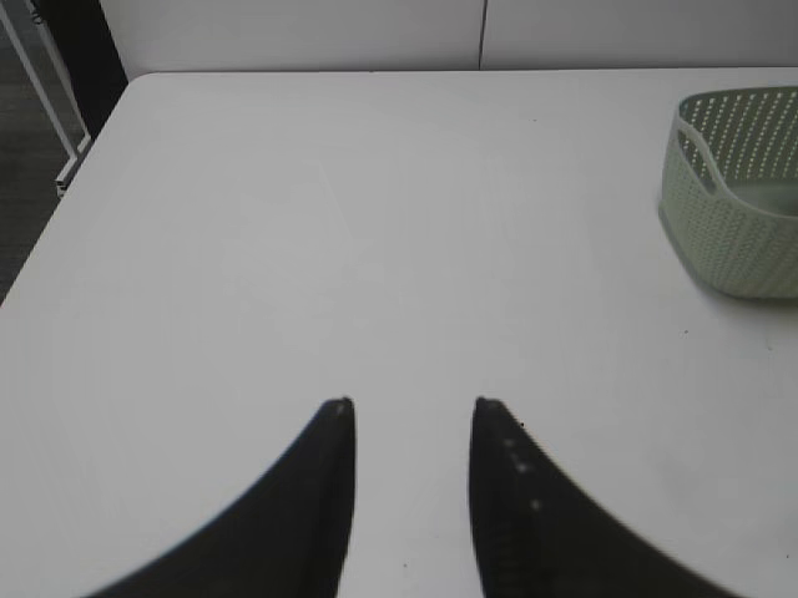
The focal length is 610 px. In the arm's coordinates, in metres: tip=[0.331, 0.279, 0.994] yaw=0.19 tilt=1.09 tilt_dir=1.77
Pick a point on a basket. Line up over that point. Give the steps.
Basket: at (736, 238)
Where the gripper would land: below the picture
Gap right in the picture ≈ 0.207 m
Gap up in the picture ≈ 0.229 m
Picture right, in the arm's axes = (cos(yaw), sin(yaw)) = (cos(0.19), sin(0.19)) = (0.982, 0.189)
Picture up, in the arm's axes = (-sin(yaw), cos(yaw)) = (-0.189, 0.982)
Move = gap right × picture right + gap up × picture up = 0.207 × (0.982, 0.189) + 0.229 × (-0.189, 0.982) = (0.160, 0.264) m
Goal = tip + move = (0.331, 0.279) + (0.160, 0.264) = (0.491, 0.543) m
Length of the move = √(0.160² + 0.264²) = 0.309 m
Lined up already (within 0.02 m)? 0.309 ≥ 0.02, so no
